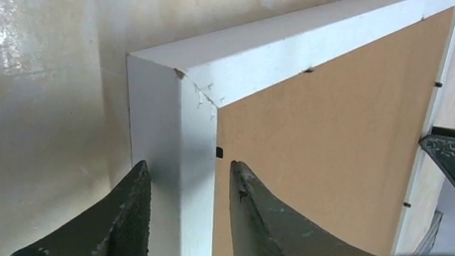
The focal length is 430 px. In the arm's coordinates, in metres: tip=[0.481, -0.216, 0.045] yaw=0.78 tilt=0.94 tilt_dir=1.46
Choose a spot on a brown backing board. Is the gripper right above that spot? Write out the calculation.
Brown backing board: pixel (322, 132)
Going straight down, the gripper lands at: (191, 172)
Offset right in the picture ≈ 0.127 m
Offset up in the picture ≈ -0.024 m (measured in the arm's xy plane; from this camera angle, the point appears above the landing spot)
Picture right, in the arm's axes = (cos(yaw), sin(yaw)) = (cos(0.78), sin(0.78)) = (0.711, 0.703)
Picture up, in the arm's axes = (-sin(yaw), cos(yaw)) = (-0.703, 0.711)
Move = offset right × picture right + offset up × picture up = 0.127 × (0.711, 0.703) + (-0.024) × (-0.703, 0.711) = (0.107, 0.072) m
New position = tip + move = (0.481, -0.216) + (0.107, 0.072) = (0.588, -0.144) m
Length of the move = √(0.107² + 0.072²) = 0.129 m
Lined up (within 0.02 m)? 0.129 ≥ 0.02, so no
